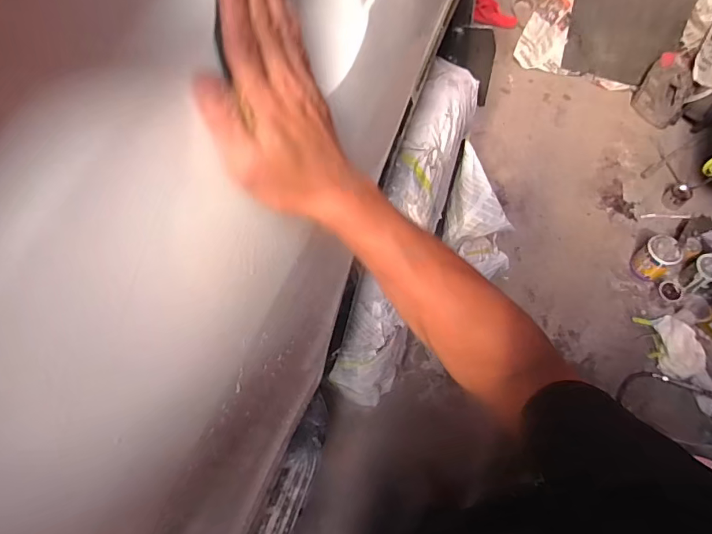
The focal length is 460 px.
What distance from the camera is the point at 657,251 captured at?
5.047 feet

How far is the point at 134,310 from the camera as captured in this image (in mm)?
283

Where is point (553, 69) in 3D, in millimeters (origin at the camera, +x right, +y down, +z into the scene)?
(931, -931, 2119)

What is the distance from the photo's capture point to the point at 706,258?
156.7 cm

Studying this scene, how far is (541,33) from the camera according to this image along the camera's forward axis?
2081mm

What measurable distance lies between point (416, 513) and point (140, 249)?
131.0cm

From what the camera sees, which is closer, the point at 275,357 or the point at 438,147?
the point at 275,357

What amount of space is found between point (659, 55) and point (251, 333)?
2.253 metres

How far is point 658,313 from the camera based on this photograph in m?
1.623

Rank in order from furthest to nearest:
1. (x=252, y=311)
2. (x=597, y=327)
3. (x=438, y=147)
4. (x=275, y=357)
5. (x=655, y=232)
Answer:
(x=655, y=232), (x=597, y=327), (x=438, y=147), (x=275, y=357), (x=252, y=311)

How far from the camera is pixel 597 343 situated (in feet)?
5.065

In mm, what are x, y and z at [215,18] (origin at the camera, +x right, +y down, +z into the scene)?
(-84, -150, 284)

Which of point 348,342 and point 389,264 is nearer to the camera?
point 389,264

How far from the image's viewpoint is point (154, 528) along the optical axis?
0.359 metres

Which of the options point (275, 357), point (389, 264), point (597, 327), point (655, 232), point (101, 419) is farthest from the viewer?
point (655, 232)

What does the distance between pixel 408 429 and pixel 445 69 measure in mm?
992

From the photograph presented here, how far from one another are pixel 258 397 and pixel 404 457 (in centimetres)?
101.4

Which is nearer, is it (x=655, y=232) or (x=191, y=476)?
(x=191, y=476)

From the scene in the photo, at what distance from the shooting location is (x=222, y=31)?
0.285 metres

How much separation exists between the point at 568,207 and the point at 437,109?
1125 mm

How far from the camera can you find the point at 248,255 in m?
0.359

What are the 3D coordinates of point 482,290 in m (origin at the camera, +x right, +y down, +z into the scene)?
(0.101, 0.018, 0.360)

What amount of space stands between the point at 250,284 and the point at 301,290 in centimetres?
10.9
